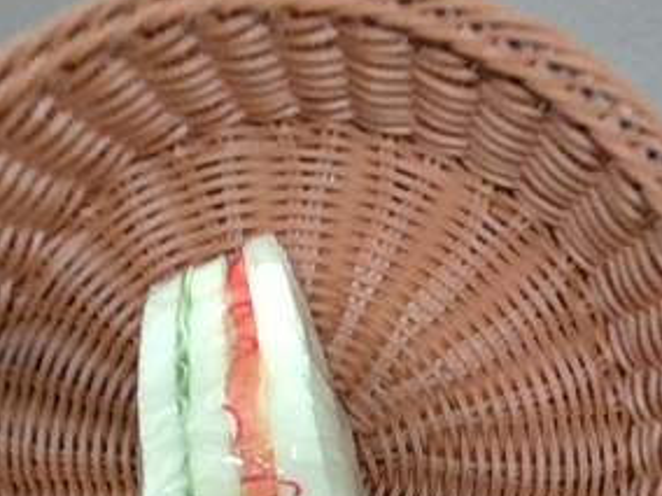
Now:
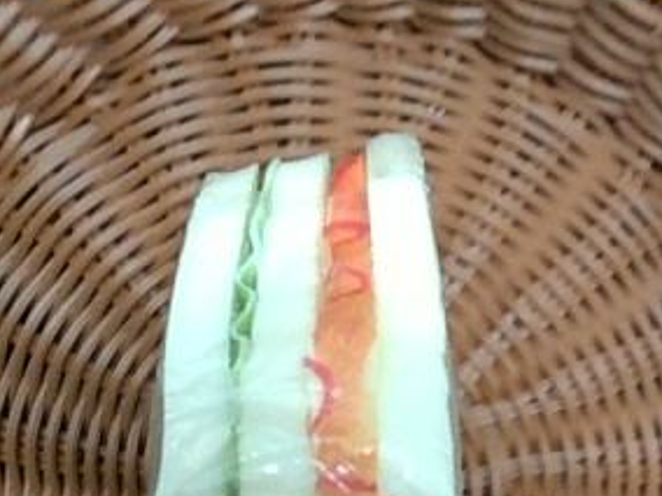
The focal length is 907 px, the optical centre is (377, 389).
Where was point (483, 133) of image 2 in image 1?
[365, 188]
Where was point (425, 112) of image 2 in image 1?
[320, 181]
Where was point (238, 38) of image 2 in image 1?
[179, 149]
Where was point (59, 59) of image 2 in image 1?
[55, 189]
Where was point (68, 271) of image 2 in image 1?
[88, 337]
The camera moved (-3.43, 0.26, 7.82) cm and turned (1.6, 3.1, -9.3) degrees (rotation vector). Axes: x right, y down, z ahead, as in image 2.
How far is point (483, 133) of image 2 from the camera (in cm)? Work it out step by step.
Match in image 1: (365, 188)
Lens distortion: small
Corrected for the turn = (365, 188) rotated by (-1.6, -3.1, 9.3) degrees = (347, 211)
Shift in x = 347 − 483 = -136 px
Pixels from centre = 347 − 377 = -30 px
Depth = (focal length × move right − pixels from centre × move ahead) / shift = (907 × (-3.43) − (-30) × 7.82) / (-136) = (-3111.01 − (-234.6)) / (-136) = -2876.41 / (-136) = 21.2 cm
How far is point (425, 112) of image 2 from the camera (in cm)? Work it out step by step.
Match in image 1: (320, 181)
Lens distortion: small
Corrected for the turn = (320, 181) rotated by (-1.6, -3.1, 9.3) degrees = (304, 196)
Shift in x = 304 − 425 = -121 px
Pixels from centre = 304 − 377 = -73 px
Depth = (focal length × move right − pixels from centre × move ahead) / shift = (907 × (-3.43) − (-73) × 7.82) / (-121) = (-3111.01 − (-570.86)) / (-121) = -2540.15 / (-121) = 21.0 cm
